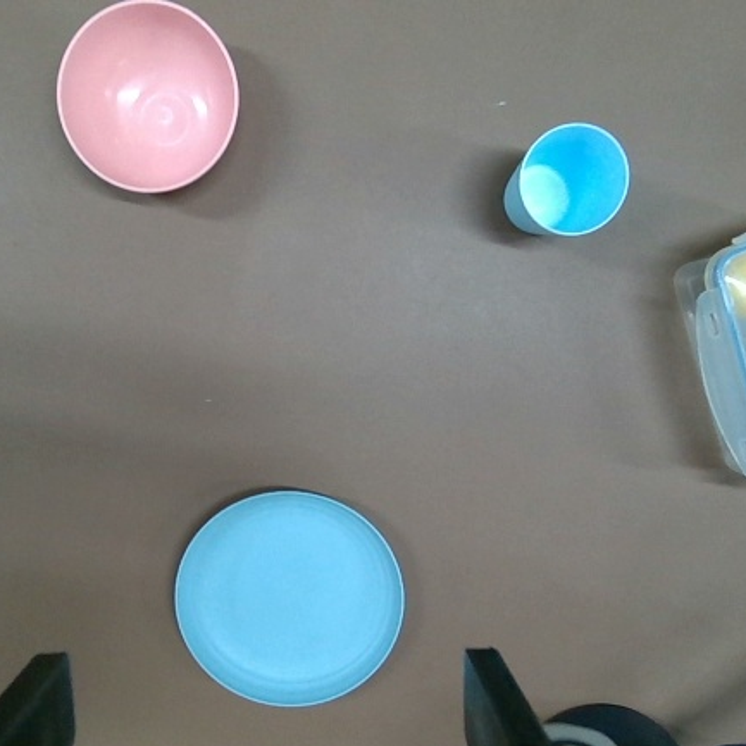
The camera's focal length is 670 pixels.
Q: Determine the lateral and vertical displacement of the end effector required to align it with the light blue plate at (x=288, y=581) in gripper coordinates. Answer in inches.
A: Left 0.3in, then down 5.5in.
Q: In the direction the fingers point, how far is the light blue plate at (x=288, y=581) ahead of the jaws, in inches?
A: 16.7in.
